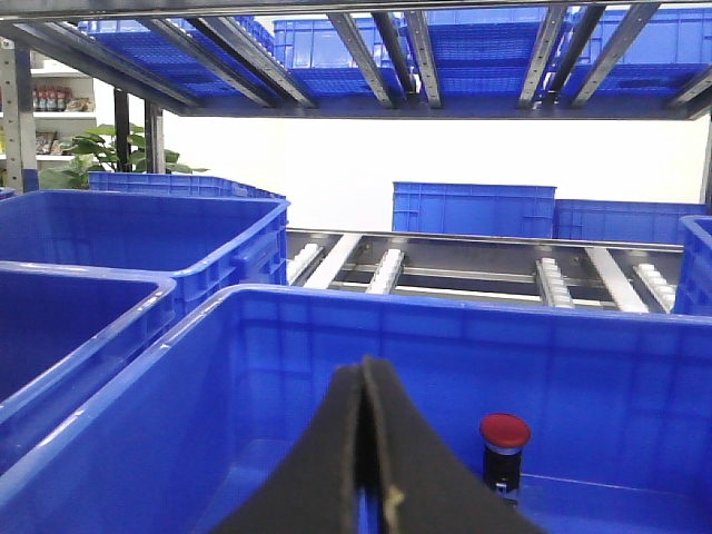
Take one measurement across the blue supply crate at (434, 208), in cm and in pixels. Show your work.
True size ≈ 43.8 cm
Opposite edges: (394, 206), (553, 212)
Size in pixels = √((553 - 394)² + (212 - 206)²) = 159 px
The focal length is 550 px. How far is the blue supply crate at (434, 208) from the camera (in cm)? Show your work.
Distance from the camera = focal length × true size / size in pixels = 550 × 43.8 / 159 = 151.5 cm
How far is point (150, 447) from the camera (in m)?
0.376
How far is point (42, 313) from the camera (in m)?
0.541
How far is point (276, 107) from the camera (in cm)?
217.3
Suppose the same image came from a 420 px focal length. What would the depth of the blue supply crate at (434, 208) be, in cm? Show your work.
Distance from the camera = focal length × true size / size in pixels = 420 × 43.8 / 159 = 115.7 cm
